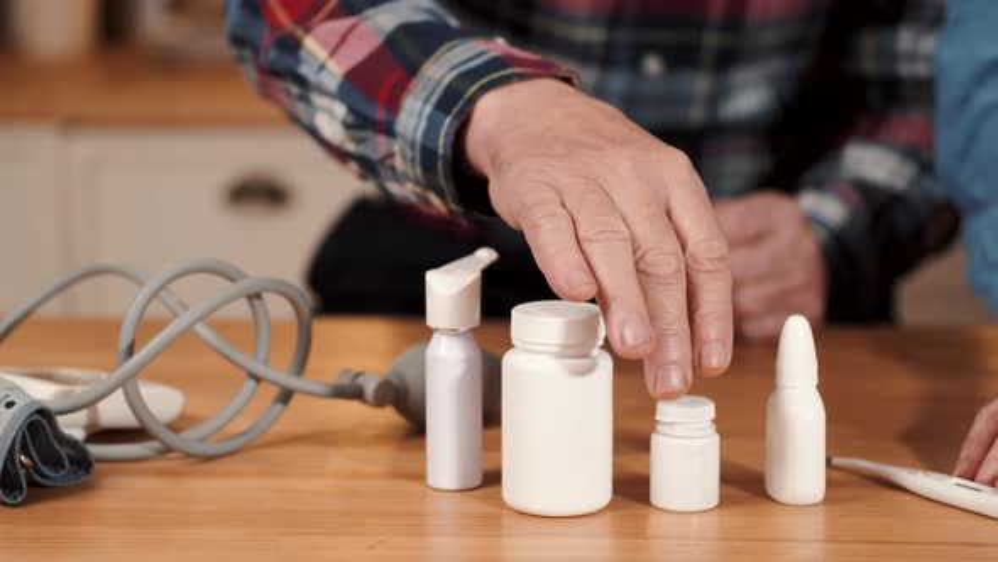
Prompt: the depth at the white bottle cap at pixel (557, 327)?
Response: 101.1 cm

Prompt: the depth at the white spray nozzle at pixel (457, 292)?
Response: 105.8 cm

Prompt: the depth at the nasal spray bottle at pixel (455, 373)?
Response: 107.2 cm

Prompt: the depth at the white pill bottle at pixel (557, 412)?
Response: 102.1 cm

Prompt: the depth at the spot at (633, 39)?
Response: 159.1 cm

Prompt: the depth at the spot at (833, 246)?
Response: 158.9 cm

